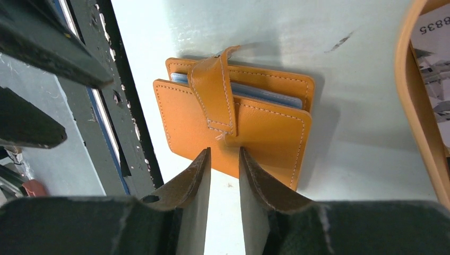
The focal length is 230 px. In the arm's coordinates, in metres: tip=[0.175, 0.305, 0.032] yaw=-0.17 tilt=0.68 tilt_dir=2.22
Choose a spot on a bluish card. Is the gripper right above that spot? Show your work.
Bluish card: pixel (268, 96)
Spot straight below the gripper: (227, 150)
Gap right in the image ≈ 0.022 m
Gap up in the image ≈ 0.040 m
Image right, in the arm's axes = (cos(yaw), sin(yaw)) = (cos(-0.17), sin(-0.17)) = (0.986, -0.169)
Image up, in the arm's axes = (-sin(yaw), cos(yaw)) = (0.169, 0.986)
Move = gap right * image right + gap up * image up = 0.022 * (0.986, -0.169) + 0.040 * (0.169, 0.986) = (0.028, 0.036) m
Target = tip + move = (0.175, 0.305) + (0.028, 0.036) = (0.203, 0.341) m
Length of the move = sqrt(0.028^2 + 0.036^2) = 0.046 m
Lined up (within 0.02 m)? 0.046 >= 0.02, so no
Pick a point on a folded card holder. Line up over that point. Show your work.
Folded card holder: pixel (254, 130)
Spot straight below the gripper: (227, 150)
Gap right in the image ≈ 0.019 m
Gap up in the image ≈ 0.021 m
Image right, in the arm's axes = (cos(yaw), sin(yaw)) = (cos(-0.17), sin(-0.17)) = (0.986, -0.169)
Image up, in the arm's axes = (-sin(yaw), cos(yaw)) = (0.169, 0.986)
Move = gap right * image right + gap up * image up = 0.019 * (0.986, -0.169) + 0.021 * (0.169, 0.986) = (0.022, 0.017) m
Target = tip + move = (0.175, 0.305) + (0.022, 0.017) = (0.197, 0.322) m
Length of the move = sqrt(0.022^2 + 0.017^2) = 0.028 m
Already lined up (within 0.02 m)? 0.028 >= 0.02, so no
